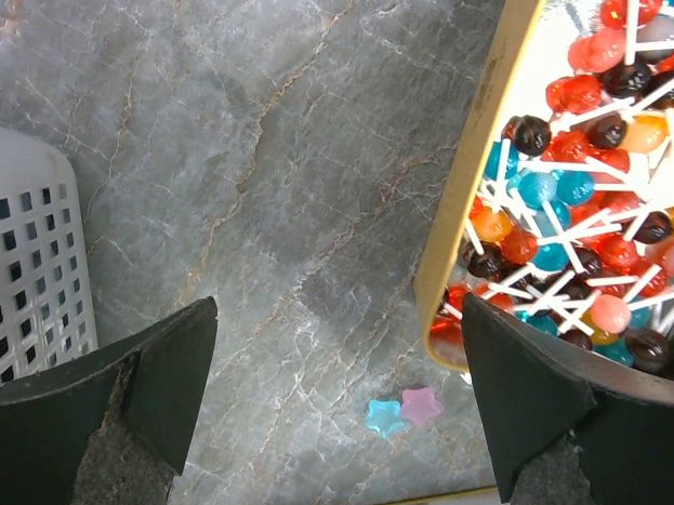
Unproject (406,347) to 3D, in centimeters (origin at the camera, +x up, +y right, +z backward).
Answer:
(-4.6, 3.3, -20.3)

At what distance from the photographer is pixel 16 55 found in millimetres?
185

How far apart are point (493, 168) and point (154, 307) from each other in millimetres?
170

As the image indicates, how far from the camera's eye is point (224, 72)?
0.178 m

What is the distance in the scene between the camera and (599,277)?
168 millimetres

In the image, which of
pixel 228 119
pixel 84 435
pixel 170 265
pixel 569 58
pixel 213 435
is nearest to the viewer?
pixel 84 435

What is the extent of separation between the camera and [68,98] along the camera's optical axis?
188 mm

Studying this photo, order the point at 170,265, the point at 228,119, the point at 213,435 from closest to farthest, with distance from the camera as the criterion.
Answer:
1. the point at 228,119
2. the point at 170,265
3. the point at 213,435

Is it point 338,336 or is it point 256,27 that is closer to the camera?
point 256,27

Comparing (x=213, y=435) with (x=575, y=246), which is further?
(x=213, y=435)

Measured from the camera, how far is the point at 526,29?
0.121m

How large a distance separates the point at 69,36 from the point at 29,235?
0.299 feet

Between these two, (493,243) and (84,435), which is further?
(493,243)

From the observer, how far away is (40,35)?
0.182m

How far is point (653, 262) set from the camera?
169 mm

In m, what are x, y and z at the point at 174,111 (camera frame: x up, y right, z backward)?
(0.061, -0.070, -0.184)

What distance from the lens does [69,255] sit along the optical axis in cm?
18.2

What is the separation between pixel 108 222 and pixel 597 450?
0.207m

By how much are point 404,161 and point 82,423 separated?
146 mm

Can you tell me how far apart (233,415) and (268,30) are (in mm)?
186

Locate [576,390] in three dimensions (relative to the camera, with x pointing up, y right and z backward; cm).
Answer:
(-2.5, 4.4, -7.6)

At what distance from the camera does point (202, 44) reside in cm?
17.6

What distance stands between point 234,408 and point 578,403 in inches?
7.30
